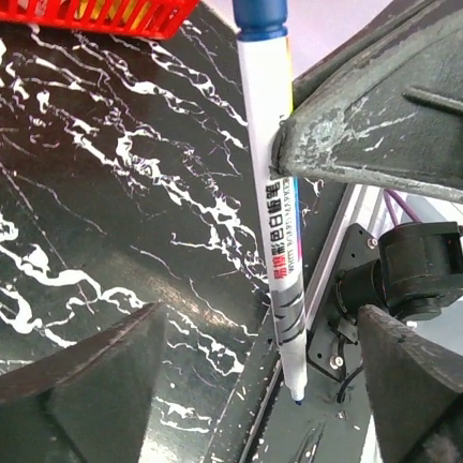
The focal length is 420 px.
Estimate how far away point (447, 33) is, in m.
0.097
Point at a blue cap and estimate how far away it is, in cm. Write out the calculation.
Location: (259, 18)
Edges: (235, 20), (285, 20)
Size in pixels = 285 - 235 = 50 px
Actual size: about 1.0 cm
Distance from the camera = focal length * actual size / size in pixels = 420 * 1.0 / 50 = 8.4 cm
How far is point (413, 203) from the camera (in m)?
0.645
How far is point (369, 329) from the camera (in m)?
0.142
